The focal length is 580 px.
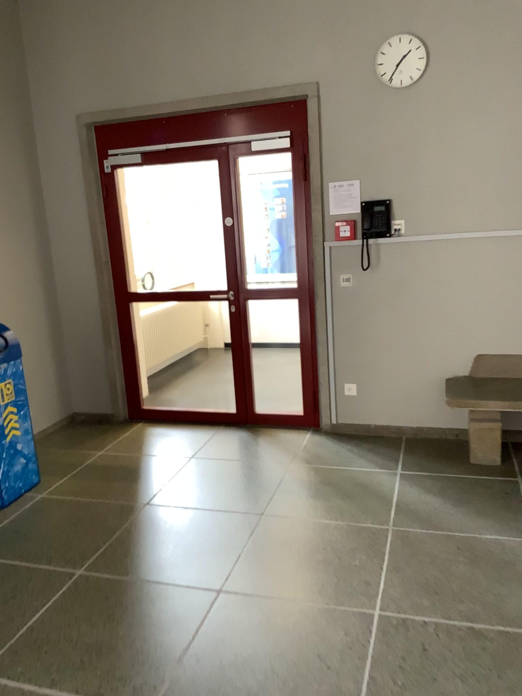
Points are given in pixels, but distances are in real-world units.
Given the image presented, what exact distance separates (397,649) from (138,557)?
51.9 inches

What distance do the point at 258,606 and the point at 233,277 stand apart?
8.44ft

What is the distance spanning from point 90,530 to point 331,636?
4.93ft

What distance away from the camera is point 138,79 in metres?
4.28

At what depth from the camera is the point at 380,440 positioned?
419cm

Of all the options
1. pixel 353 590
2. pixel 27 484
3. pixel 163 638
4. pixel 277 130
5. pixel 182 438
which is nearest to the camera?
pixel 163 638

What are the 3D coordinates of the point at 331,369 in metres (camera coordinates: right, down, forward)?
(0.53, 0.22, 4.33)

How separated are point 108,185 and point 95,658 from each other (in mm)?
3456

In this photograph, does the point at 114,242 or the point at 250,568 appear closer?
the point at 250,568

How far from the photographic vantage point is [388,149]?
3.87 meters

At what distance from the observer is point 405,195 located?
12.8 ft

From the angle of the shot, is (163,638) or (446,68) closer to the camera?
(163,638)

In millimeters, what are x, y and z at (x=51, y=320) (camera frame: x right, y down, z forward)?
(-1751, -164, 4895)

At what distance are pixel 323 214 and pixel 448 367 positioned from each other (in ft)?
4.52

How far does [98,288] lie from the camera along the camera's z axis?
4.77m

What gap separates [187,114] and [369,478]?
2.84 meters

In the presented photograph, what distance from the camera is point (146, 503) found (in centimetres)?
344

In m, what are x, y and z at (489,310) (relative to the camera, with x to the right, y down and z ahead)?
(1.53, -0.20, 3.89)

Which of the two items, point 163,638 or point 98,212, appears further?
point 98,212

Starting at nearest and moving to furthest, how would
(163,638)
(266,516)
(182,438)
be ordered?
(163,638), (266,516), (182,438)

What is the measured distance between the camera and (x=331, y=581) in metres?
2.60

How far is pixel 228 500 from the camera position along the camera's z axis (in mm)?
3432

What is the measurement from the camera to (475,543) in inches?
111
